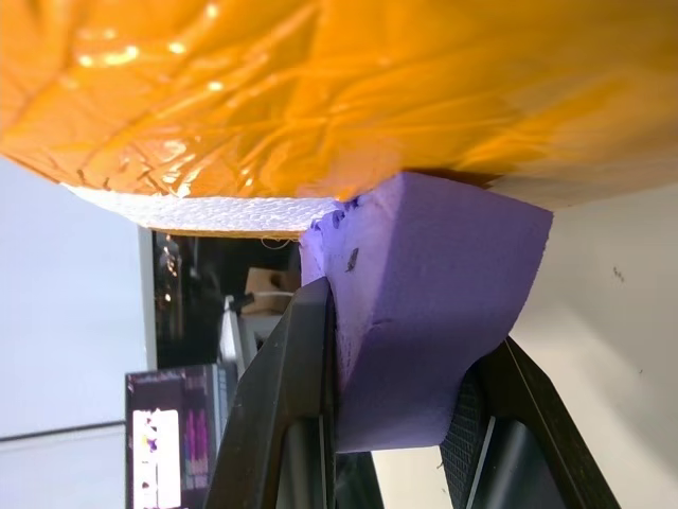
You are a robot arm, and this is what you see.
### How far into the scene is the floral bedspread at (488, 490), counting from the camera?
No floral bedspread in view, so I can't say.

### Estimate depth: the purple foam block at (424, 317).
approx. 6.2 centimeters

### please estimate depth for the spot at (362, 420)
approx. 7.0 centimeters

